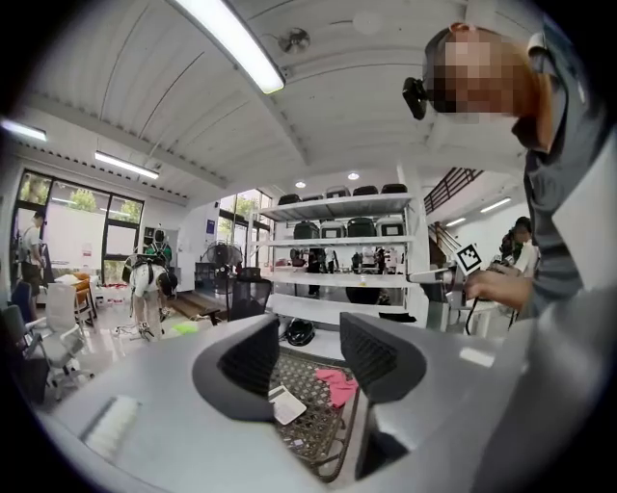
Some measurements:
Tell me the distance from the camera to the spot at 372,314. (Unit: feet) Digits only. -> 4.7
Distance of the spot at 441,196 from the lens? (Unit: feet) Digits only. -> 13.8
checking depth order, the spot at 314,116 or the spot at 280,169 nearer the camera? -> spot at 314,116
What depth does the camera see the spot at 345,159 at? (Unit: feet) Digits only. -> 6.5
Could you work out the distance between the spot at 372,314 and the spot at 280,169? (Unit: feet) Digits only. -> 8.4
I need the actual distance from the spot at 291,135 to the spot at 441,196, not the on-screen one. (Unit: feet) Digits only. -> 19.0
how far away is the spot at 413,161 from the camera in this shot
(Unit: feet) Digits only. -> 5.4
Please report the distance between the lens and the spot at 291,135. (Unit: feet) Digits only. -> 5.2
